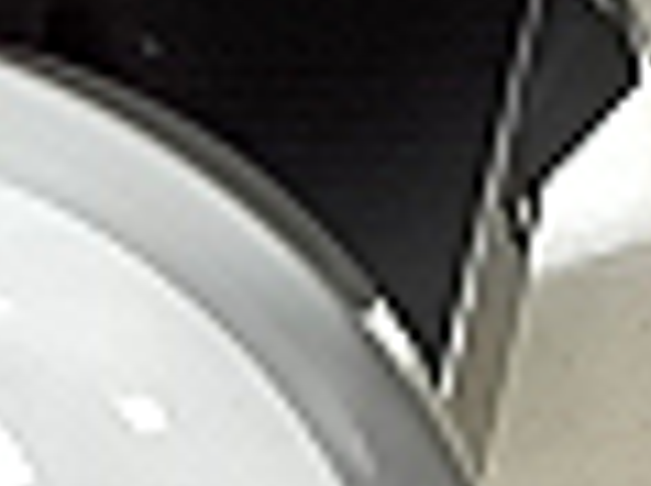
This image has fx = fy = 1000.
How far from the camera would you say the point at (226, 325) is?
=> It's about 14.4 centimeters away.
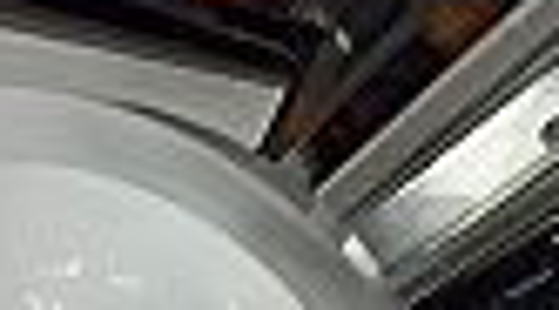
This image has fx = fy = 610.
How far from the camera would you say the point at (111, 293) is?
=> It's about 18.3 centimeters away.
